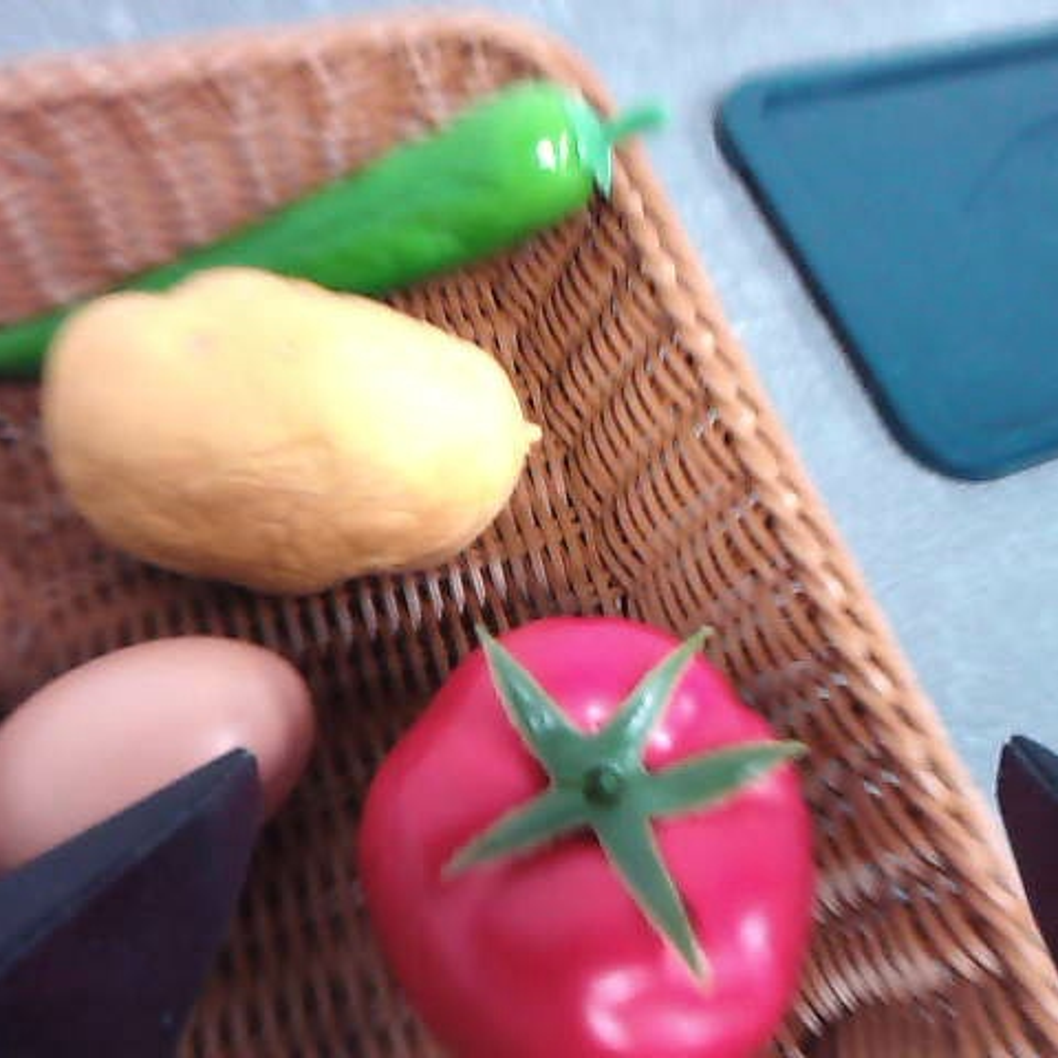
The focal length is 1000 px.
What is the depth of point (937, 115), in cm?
36.1
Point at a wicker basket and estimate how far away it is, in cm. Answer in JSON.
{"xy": [706, 483], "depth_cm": 22.1}
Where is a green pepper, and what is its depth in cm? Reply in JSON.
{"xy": [355, 223], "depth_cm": 23.8}
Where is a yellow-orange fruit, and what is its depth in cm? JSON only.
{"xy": [274, 430], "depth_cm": 19.0}
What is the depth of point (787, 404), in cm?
29.7
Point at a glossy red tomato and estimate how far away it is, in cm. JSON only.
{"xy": [589, 862], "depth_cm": 15.1}
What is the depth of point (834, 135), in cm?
34.7
